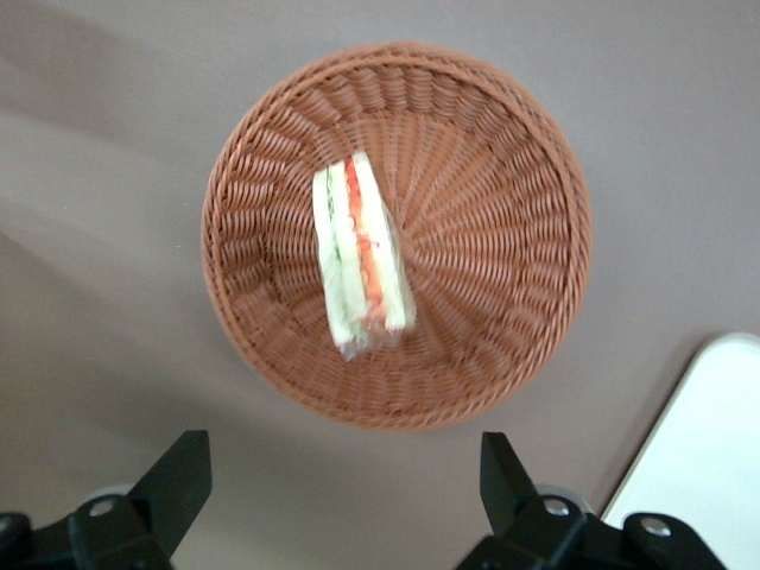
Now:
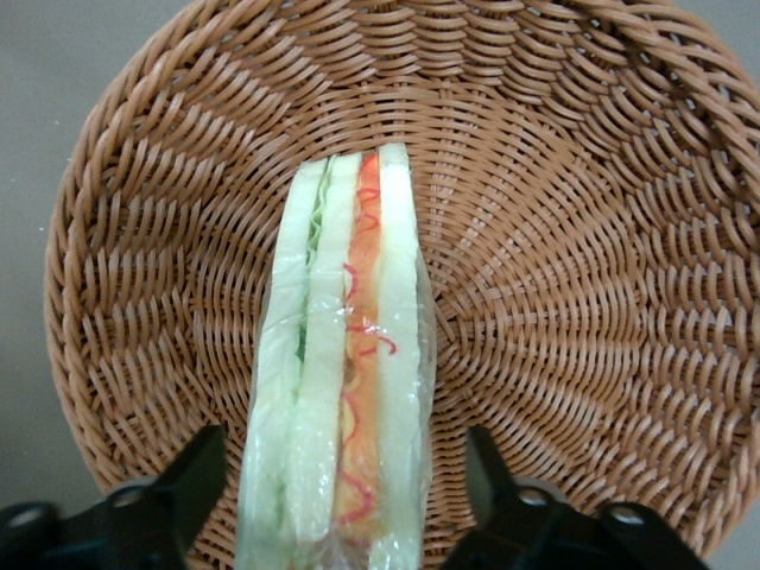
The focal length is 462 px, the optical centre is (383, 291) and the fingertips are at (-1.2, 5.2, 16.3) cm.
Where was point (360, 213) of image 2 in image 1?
[350, 190]
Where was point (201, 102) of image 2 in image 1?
[258, 155]
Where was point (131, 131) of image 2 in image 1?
[230, 179]
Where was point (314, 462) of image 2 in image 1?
[354, 294]
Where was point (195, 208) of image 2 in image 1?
[263, 211]
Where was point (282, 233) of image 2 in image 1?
[314, 210]
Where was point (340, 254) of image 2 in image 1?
[345, 211]
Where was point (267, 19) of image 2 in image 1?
[284, 109]
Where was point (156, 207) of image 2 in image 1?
[245, 215]
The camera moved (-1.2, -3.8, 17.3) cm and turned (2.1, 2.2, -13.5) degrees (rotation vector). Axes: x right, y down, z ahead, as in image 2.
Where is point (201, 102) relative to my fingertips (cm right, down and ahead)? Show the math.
In image 1: (258, 155)
Lens distortion: small
Corrected for the turn = (258, 155) rotated by (-2.1, -2.2, 13.5) degrees = (274, 144)
Disparity in x = 274 - 201 = 73 px
Pixels from centre = 274 - 383 = -109 px
Depth = (focal length * move right - pixels from centre * move ahead) / disparity = (462 * (-1.2) - (-109) * 17.3) / 73 = (-554.4 - (-1885.7)) / 73 = 1331.3 / 73 = 18.2 cm
Right of the camera = (x - centre x) * depth / focal length = (201 - 383) * 18.2 / 462 = -7.2 cm
Down from the camera = (y - centre y) * depth / focal length = (102 - 291) * 18.2 / 462 = -7.4 cm
From the fingertips = (right, down, depth) - fingertips = (-7.2, -7.4, 18.2) - (-1.2, 5.2, 16.3) = (-6.0, -12.6, 1.9) cm
Would closing now pinch that exact spot? no
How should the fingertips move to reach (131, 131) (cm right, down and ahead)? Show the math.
In image 1: (230, 179)
Lens distortion: small
Corrected for the turn = (230, 179) rotated by (-2.1, -2.2, 13.5) degrees = (240, 161)
Disparity in x = 240 - 131 = 109 px
Pixels from centre = 240 - 383 = -143 px
Depth = (focal length * move right - pixels from centre * move ahead) / disparity = (462 * (-1.2) - (-143) * 17.3) / 109 = (-554.4 - (-2473.9)) / 109 = 1919.5 / 109 = 17.6 cm
Right of the camera = (x - centre x) * depth / focal length = (131 - 383) * 17.6 / 462 = -9.6 cm
Down from the camera = (y - centre y) * depth / focal length = (131 - 291) * 17.6 / 462 = -6.1 cm
From the fingertips = (right, down, depth) - fingertips = (-9.6, -6.1, 17.6) - (-1.2, 5.2, 16.3) = (-8.4, -11.3, 1.3) cm
Would closing now pinch that exact spot? no
